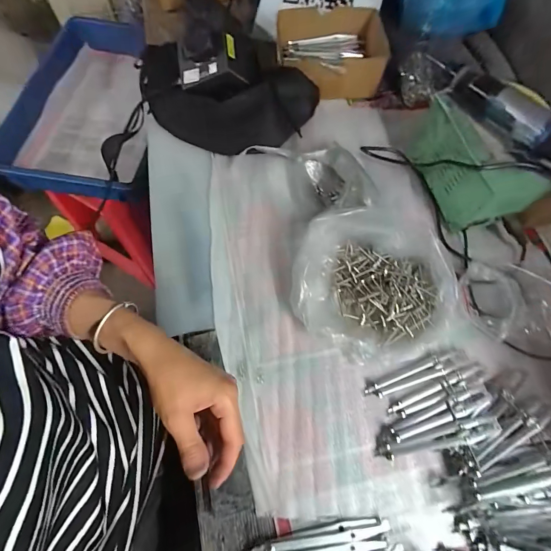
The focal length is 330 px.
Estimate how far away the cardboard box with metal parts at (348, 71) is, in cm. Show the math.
Edges: (278, 52), (390, 52)
Actual span ~ 18.2 cm
Apparent span = 390 - 278 = 112 px
Depth = focal length * actual span / apparent span = 330 * 18.2 / 112 = 53.6 cm
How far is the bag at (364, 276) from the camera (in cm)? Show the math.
Edges: (290, 291), (458, 291)
Actual span ~ 19.4 cm
Apparent span = 458 - 290 = 168 px
Depth = focal length * actual span / apparent span = 330 * 19.4 / 168 = 38.1 cm
